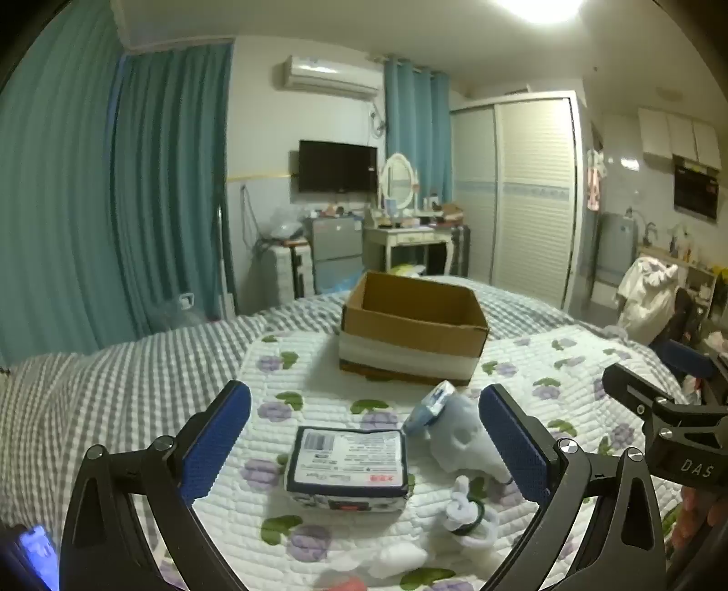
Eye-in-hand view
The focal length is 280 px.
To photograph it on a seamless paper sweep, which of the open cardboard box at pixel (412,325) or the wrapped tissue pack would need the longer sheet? The open cardboard box
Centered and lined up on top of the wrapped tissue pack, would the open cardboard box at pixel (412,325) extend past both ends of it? Yes
